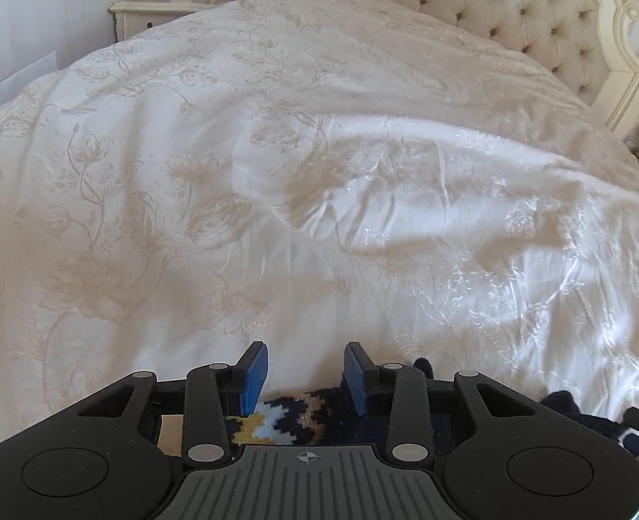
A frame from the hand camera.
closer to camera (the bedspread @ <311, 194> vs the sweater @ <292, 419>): The sweater
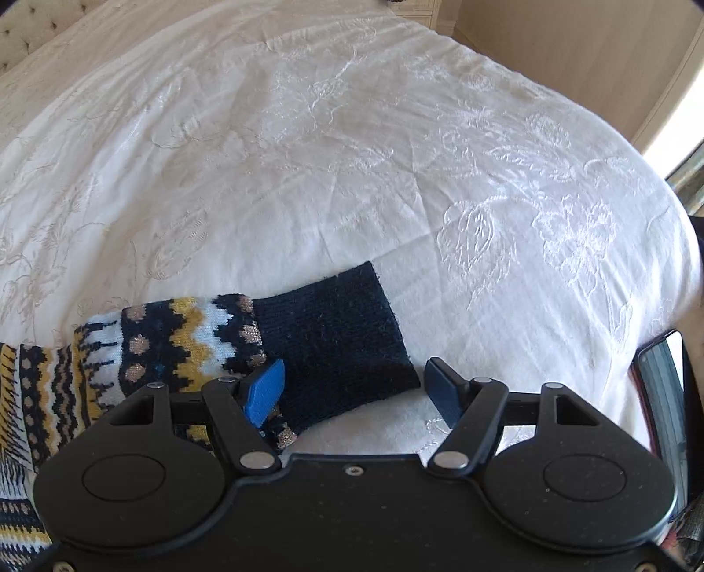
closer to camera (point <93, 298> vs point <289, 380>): Point <289, 380>
